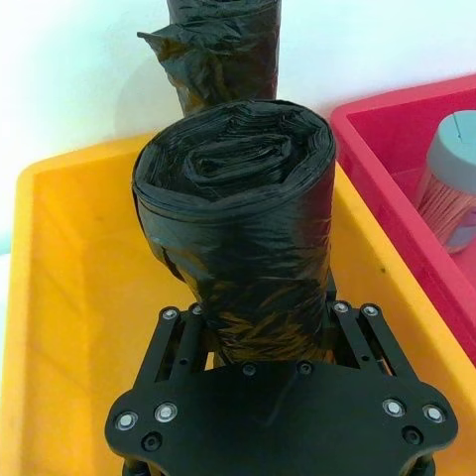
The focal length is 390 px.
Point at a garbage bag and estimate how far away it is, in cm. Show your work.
Position in the image: (217, 47)
Edges: (158, 57), (277, 57)
Apparent span = 277 − 158 = 119 px
True span ≈ 4.8 cm
Depth = focal length × true span ÷ apparent span = 390 × 4.8 ÷ 119 = 15.7 cm
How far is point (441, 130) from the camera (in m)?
0.217
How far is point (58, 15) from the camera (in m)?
0.185
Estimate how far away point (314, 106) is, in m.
0.259
